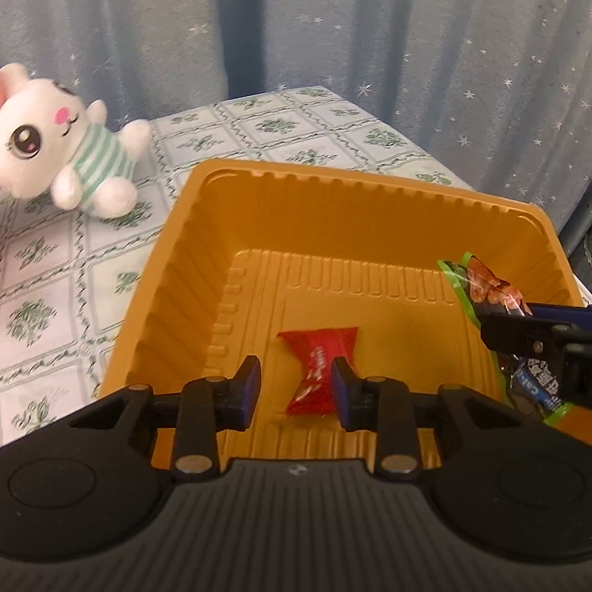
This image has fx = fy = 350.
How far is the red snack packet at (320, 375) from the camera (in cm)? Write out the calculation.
Actual span ~ 4.8 cm
Opposite edges: (317, 329), (323, 415)
Apparent span = sqrt((323 - 317)**2 + (415 - 329)**2) = 86 px
Depth = focal length * actual span / apparent span = 350 * 4.8 / 86 = 19.5 cm
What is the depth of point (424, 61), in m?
0.53
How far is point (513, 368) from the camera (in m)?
0.15
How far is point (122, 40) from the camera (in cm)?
38.3
